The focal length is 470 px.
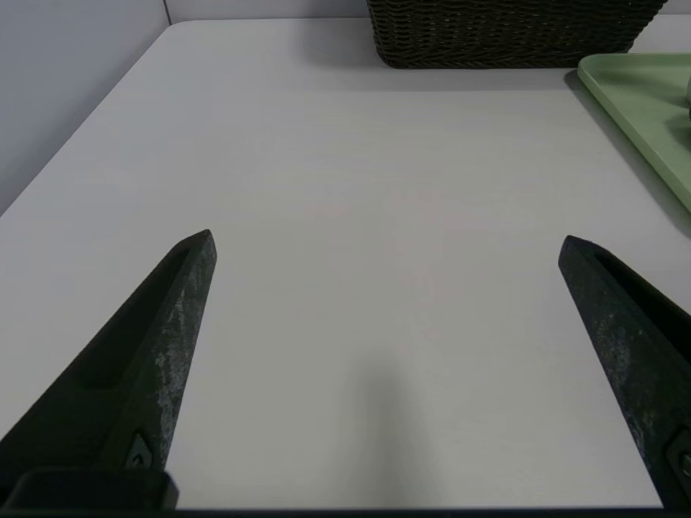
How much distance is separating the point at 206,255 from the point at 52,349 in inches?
5.97

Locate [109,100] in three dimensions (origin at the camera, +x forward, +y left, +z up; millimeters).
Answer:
(417, 212, 143)

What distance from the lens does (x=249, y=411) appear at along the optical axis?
0.634 feet

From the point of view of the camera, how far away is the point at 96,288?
248mm

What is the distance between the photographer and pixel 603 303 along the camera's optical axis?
0.102 meters

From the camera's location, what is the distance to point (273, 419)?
19.0 cm

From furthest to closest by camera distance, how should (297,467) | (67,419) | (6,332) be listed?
(6,332)
(297,467)
(67,419)

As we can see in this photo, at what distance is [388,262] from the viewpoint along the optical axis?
0.256 metres

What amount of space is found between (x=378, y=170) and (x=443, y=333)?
0.142 metres

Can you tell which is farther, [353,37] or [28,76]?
[353,37]

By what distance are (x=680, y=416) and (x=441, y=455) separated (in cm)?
11.4

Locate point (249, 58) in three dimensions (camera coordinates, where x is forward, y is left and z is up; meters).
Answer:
(0.481, 0.099, 0.207)

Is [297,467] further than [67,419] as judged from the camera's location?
Yes

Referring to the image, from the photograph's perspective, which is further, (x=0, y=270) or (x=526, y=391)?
(x=0, y=270)

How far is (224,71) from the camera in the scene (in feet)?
1.501

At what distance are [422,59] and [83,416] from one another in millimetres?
441

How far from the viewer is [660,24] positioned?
1.731 feet

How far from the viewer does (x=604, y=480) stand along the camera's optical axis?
0.554 ft

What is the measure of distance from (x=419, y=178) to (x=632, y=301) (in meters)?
0.229

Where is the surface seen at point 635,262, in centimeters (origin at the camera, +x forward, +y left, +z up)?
(25.0, -15.8, -0.2)

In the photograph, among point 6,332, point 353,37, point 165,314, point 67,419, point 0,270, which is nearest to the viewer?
point 67,419

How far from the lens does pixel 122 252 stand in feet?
0.878

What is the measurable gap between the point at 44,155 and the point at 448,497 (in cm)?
37.2
